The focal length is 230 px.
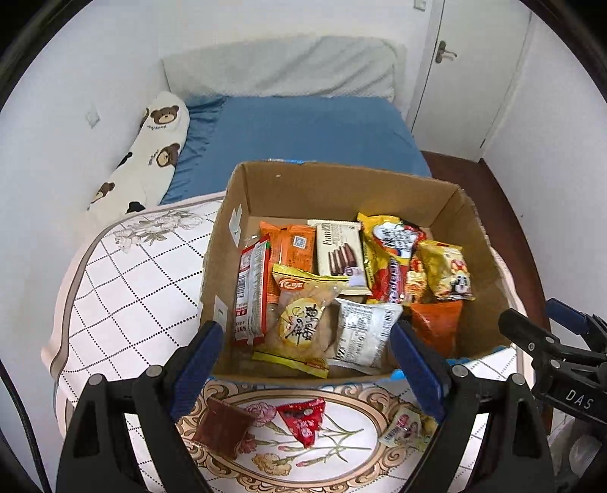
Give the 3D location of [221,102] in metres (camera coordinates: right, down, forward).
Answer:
(-0.519, -0.952, 1.153)

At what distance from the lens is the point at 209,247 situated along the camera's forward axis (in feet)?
0.680

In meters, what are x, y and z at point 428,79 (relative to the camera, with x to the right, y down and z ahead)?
(0.839, -1.205, 1.082)

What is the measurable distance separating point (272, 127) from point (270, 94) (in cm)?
41.6

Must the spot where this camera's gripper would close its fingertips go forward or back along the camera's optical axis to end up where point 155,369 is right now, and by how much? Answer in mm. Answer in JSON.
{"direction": "back", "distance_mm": 64}

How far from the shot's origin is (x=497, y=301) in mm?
217

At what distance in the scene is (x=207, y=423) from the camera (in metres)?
0.220

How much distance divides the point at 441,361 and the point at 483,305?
9.80 inches

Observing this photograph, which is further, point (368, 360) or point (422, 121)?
point (422, 121)

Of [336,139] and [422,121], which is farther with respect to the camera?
[422,121]

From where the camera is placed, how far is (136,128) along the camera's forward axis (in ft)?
2.949

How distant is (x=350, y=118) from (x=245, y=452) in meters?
1.332

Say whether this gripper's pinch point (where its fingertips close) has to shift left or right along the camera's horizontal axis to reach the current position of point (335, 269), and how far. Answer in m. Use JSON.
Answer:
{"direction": "right", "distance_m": 0.038}

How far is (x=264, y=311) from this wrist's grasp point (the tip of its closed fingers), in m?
0.128

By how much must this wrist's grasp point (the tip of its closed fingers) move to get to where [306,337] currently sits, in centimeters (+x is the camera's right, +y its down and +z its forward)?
(0.2, 4.8, 9.7)

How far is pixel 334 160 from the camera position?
903 mm

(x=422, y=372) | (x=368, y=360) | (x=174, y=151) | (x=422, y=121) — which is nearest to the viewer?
(x=422, y=372)

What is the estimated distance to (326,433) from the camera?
0.230 metres

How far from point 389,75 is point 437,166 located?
31.78 inches

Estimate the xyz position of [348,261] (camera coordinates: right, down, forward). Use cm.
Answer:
(5.7, 0.7, 30.1)

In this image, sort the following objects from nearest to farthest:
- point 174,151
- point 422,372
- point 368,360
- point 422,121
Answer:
1. point 422,372
2. point 368,360
3. point 174,151
4. point 422,121

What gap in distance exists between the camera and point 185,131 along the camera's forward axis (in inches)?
39.41

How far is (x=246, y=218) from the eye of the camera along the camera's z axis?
335 millimetres

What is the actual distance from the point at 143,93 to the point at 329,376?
1579 millimetres

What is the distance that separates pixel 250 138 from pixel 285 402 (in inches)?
42.02

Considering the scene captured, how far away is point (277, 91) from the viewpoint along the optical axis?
46.72 inches

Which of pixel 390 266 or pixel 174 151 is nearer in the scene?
pixel 390 266
